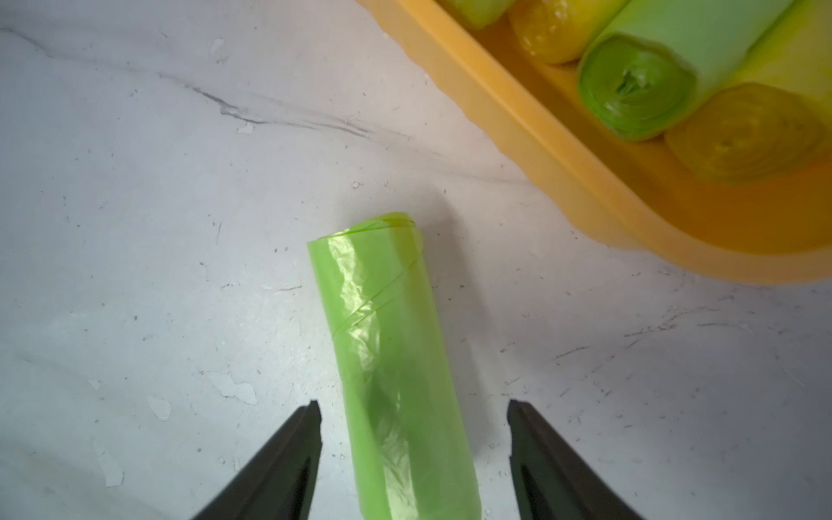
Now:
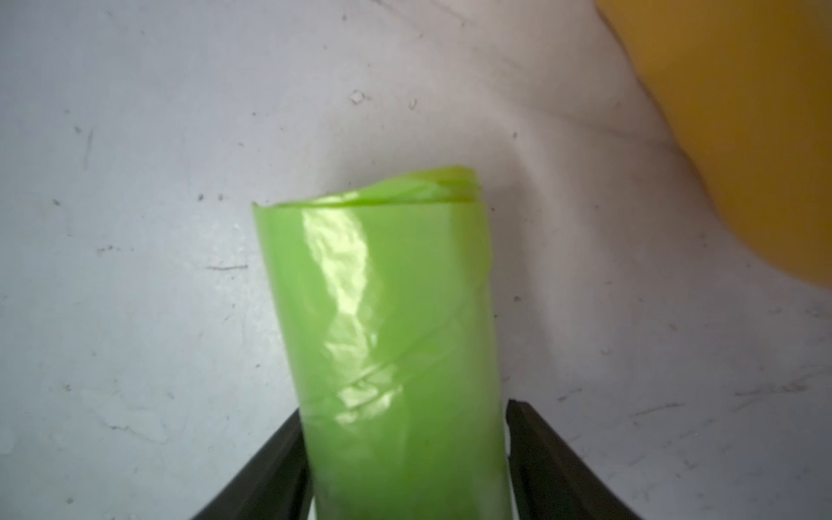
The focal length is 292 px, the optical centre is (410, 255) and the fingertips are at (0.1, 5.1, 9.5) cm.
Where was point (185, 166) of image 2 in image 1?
[267, 235]
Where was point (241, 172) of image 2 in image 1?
[296, 233]
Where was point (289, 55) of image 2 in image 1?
[319, 169]
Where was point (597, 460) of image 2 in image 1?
[536, 394]
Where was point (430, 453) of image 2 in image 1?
[392, 344]
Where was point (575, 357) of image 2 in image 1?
[506, 321]
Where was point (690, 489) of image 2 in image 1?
[609, 411]
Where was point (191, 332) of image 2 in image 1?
[271, 330]
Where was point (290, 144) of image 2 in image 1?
[322, 214]
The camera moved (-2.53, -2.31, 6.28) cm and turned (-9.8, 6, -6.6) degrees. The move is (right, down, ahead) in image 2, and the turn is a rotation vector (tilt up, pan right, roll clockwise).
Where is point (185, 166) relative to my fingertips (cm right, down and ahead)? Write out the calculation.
Match in image 1: (267, 235)
Lens distortion: small
With the camera's turn undone = (267, 235) rotated by (9.8, -6, 6.6) degrees = (228, 161)
Shift in x = 228 - 185 = 43 px
Pixels from centre = 228 - 410 = -182 px
Depth = (focal length × move right - pixels from centre × move ahead) / shift = (292 × (-2.53) - (-182) × 6.28) / 43 = (-738.76 - (-1142.96)) / 43 = 404.2 / 43 = 9.4 cm
Right of the camera ≈ -7.3 cm
Down from the camera ≈ -2.6 cm
Offset = (right, down, depth) - fingertips = (-7.3, -2.6, 9.4) - (0.1, 5.1, 9.5) = (-7.4, -7.7, -0.1) cm
Would closing now pinch that exact spot? no
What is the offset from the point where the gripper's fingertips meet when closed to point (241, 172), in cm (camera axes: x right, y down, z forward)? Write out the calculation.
Match in image 1: (296, 233)
Lens distortion: small
With the camera's turn undone = (296, 233) rotated by (9.8, -6, 6.6) degrees = (261, 163)
Shift in x = 261 - 241 = 20 px
Pixels from centre = 261 - 410 = -149 px
Depth = (focal length × move right - pixels from centre × move ahead) / shift = (292 × (-2.53) - (-149) × 6.28) / 20 = (-738.76 - (-935.72)) / 20 = 196.96 / 20 = 9.8 cm
Right of the camera ≈ -5.7 cm
Down from the camera ≈ -2.6 cm
Offset = (right, down, depth) - fingertips = (-5.7, -2.6, 9.8) - (0.1, 5.1, 9.5) = (-5.8, -7.7, 0.3) cm
Would closing now pinch that exact spot? no
